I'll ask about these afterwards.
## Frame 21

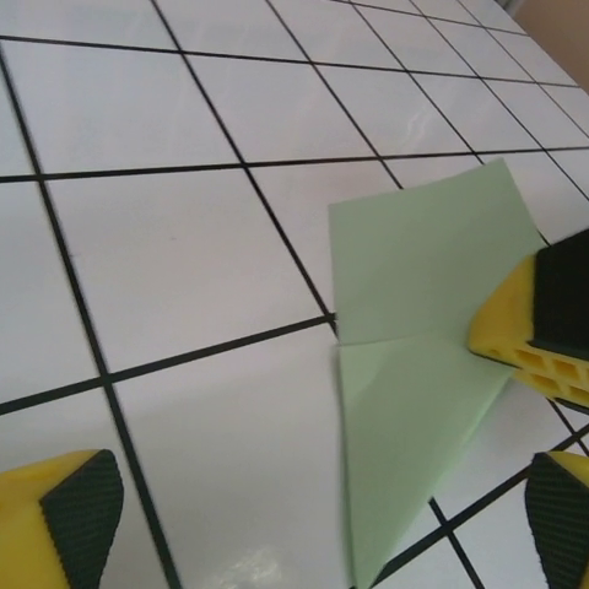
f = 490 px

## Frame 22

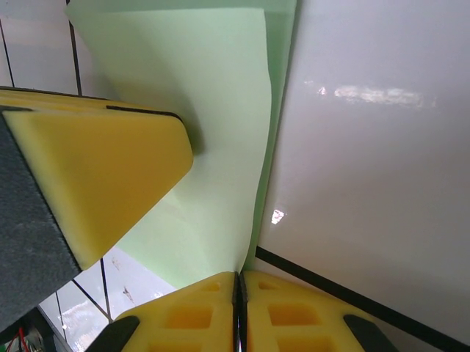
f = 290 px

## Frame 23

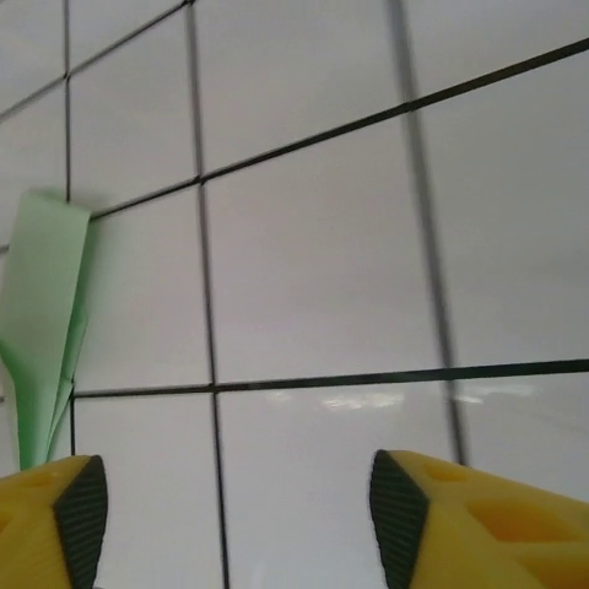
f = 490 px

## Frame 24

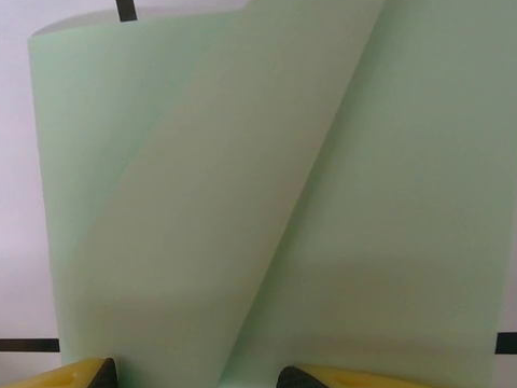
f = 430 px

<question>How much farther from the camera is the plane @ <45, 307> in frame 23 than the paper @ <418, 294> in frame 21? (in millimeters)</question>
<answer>40 millimetres</answer>
